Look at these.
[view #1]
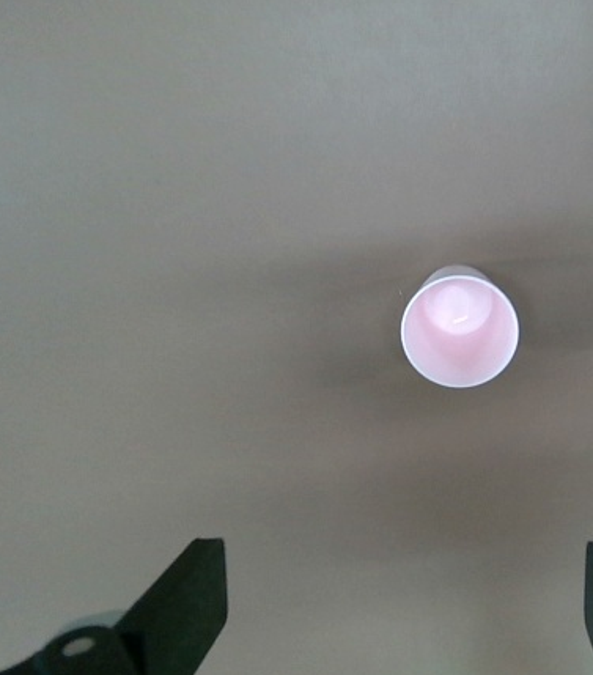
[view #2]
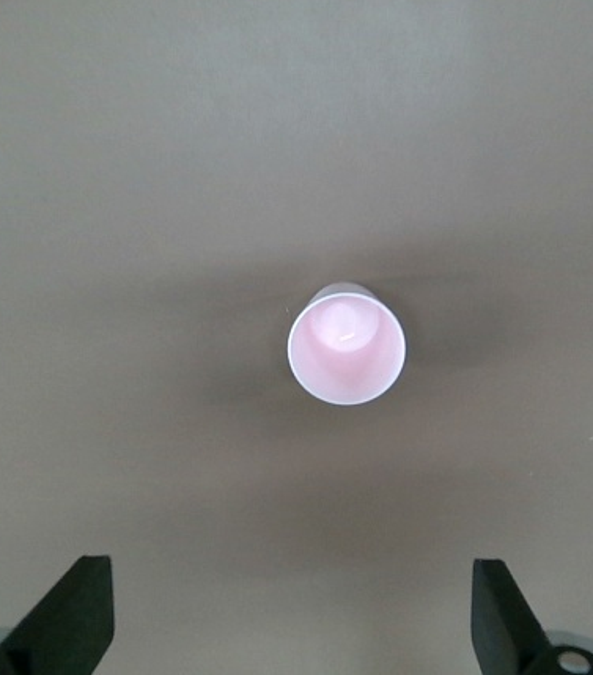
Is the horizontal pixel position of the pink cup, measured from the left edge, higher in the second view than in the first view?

no

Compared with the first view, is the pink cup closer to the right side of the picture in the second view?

no

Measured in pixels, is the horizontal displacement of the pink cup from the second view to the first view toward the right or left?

right

